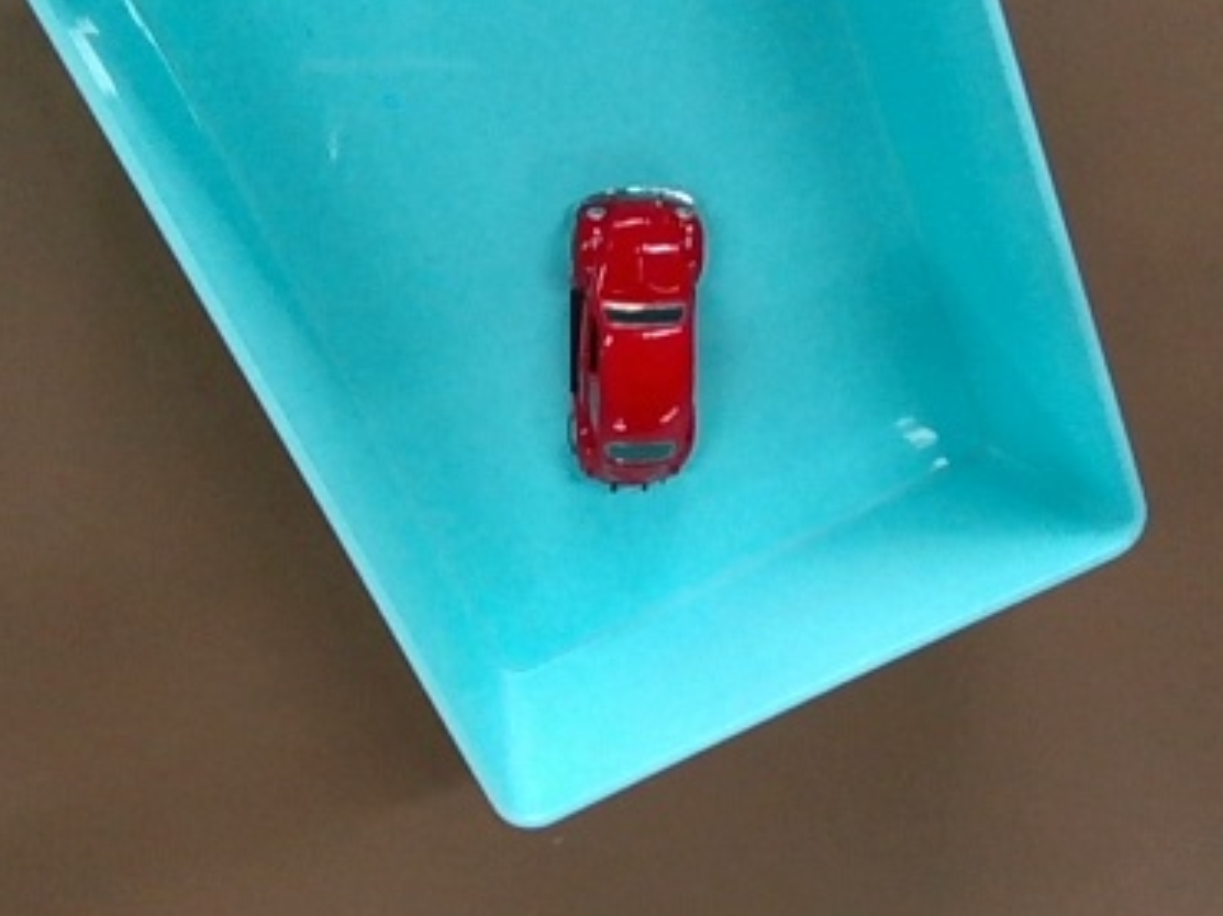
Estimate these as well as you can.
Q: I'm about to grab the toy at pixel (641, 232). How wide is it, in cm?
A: About 4.2cm
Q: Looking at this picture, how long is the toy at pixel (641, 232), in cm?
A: About 10.3cm
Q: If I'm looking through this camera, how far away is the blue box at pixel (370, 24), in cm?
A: About 42.9cm
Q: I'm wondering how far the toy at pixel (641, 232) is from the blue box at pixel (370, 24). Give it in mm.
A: About 116mm
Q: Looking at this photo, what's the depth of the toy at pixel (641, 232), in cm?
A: About 42.7cm
